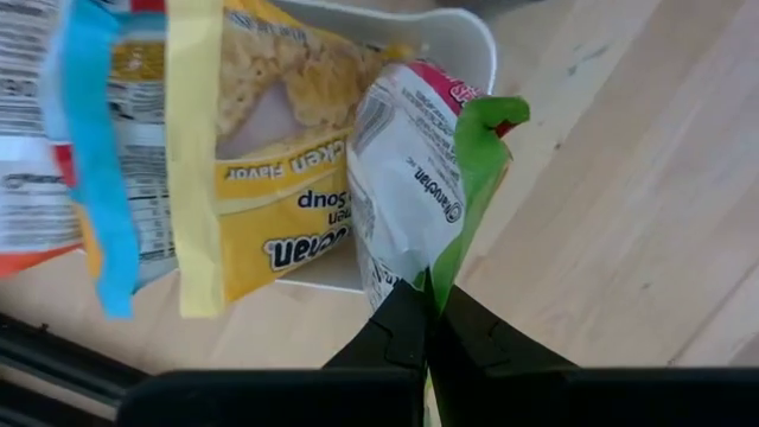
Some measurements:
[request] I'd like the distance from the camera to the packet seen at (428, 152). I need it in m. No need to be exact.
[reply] Looks like 0.10 meters.
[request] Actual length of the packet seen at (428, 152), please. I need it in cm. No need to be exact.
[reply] 7 centimeters, roughly.
